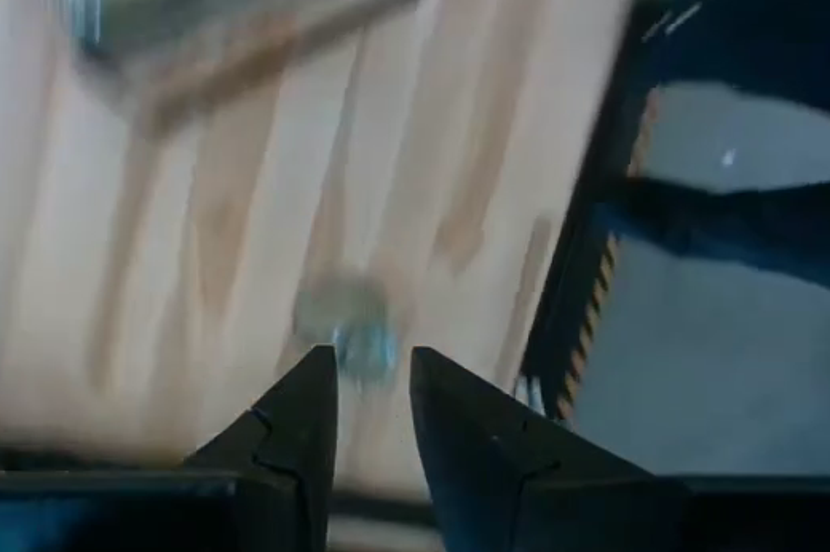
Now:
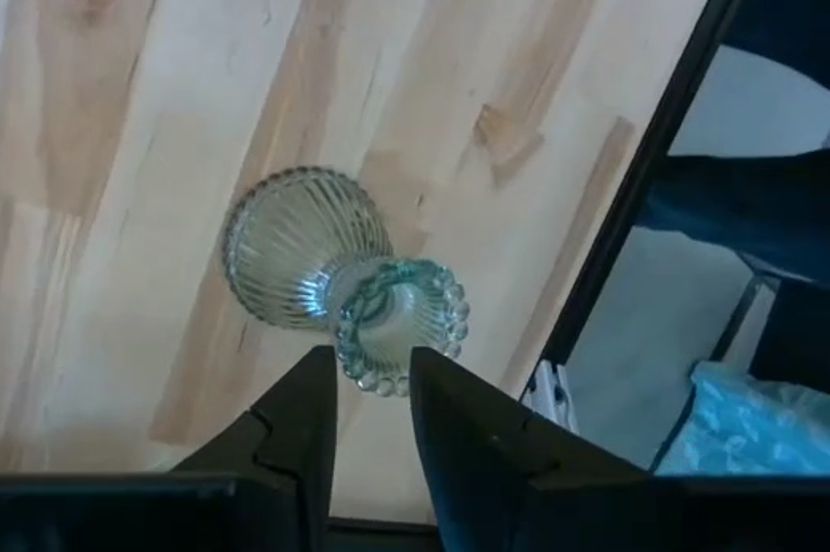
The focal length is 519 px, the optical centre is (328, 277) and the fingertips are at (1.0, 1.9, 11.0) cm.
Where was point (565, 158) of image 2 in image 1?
[505, 247]
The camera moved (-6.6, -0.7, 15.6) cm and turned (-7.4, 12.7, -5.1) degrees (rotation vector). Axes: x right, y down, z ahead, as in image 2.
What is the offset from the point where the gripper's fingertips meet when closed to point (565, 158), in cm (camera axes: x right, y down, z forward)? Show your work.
Same point in image 1: (505, 247)
Lens distortion: small
Corrected for the turn = (505, 247) rotated by (7.4, -12.7, 5.1) degrees = (390, 192)
Parallax in x = 390 - 565 = -175 px
Pixels from centre = 390 - 328 = 62 px
Depth = (focal length * move right - pixels from centre * move ahead) / parallax = (519 * (-6.6) - 62 * 15.6) / (-175) = (-3425.4 - 967.2) / (-175) = -4392.6 / (-175) = 25.1 cm
Right of the camera = (x - centre x) * depth / focal length = (565 - 328) * 25.1 / 519 = 11.5 cm
Down from the camera = (y - centre y) * depth / focal length = (158 - 277) * 25.1 / 519 = -5.8 cm
Offset = (right, down, depth) - fingertips = (11.5, -5.8, 25.1) - (1.0, 1.9, 11.0) = (10.5, -7.7, 14.1) cm
Between the fingers? no
